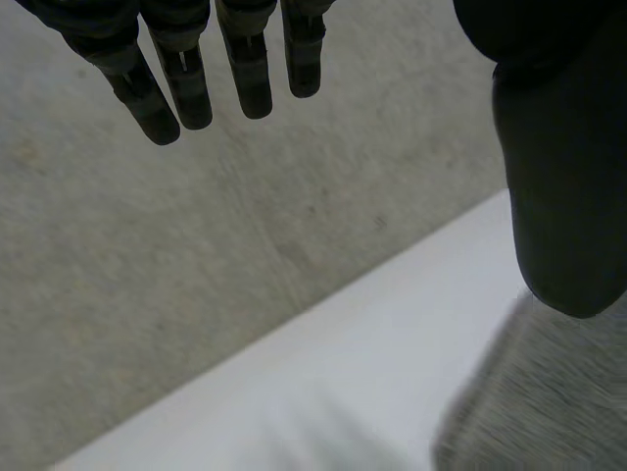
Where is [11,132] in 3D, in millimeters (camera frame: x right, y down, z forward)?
(-421, -147, 530)

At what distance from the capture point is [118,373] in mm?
564

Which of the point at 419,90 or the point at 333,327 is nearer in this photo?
the point at 333,327

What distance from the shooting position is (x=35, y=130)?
0.540 m

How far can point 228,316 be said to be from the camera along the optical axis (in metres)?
0.623

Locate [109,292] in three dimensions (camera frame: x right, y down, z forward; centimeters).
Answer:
(-30.3, 8.0, 56.4)

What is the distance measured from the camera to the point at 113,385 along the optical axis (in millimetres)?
561

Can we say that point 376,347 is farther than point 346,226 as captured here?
No

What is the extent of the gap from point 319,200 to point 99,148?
355mm

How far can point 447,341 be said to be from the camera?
0.341 m

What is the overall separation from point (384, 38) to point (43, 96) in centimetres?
58.9

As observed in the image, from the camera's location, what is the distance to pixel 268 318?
2.117 feet

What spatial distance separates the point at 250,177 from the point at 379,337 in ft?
1.160

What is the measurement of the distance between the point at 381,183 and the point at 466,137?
0.760 feet

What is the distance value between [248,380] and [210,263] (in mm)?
208

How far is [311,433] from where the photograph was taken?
0.312m

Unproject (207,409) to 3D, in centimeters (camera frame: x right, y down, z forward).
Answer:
(-12.9, 20.6, 46.0)

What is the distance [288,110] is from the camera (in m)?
0.670

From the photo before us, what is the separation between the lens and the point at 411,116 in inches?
29.82

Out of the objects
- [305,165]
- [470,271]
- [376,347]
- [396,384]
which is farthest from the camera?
[305,165]

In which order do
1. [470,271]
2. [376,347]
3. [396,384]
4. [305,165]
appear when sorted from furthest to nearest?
1. [305,165]
2. [470,271]
3. [376,347]
4. [396,384]

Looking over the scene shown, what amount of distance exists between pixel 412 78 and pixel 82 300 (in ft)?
2.304
